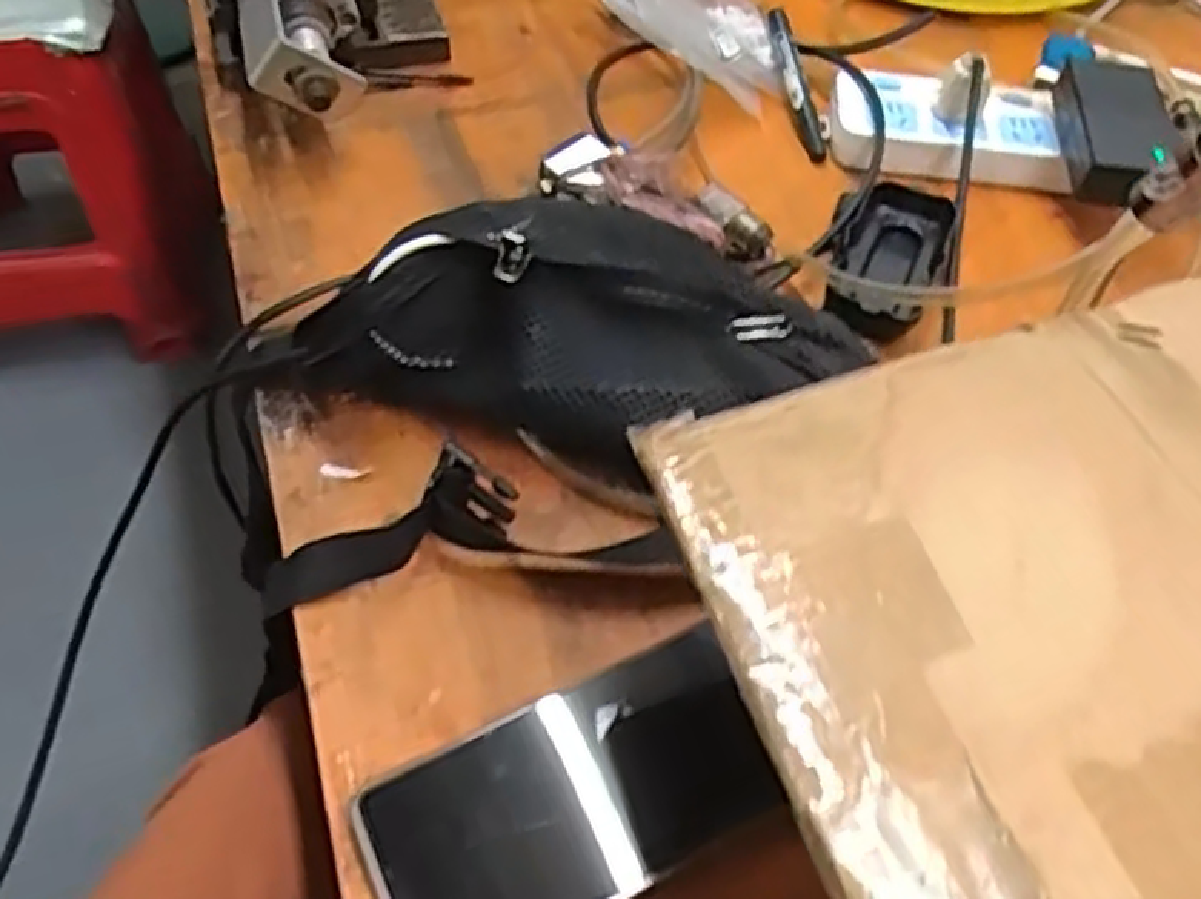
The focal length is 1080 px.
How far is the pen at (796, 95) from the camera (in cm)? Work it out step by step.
Edges: (770, 9), (821, 164)
Real span parallel to the image plane ≈ 10.7 cm
Span in pixels = √((821 - 770)² + (164 - 9)²) = 163 px
Depth = focal length × real span / span in pixels = 1080 × 10.7 / 163 = 70.9 cm
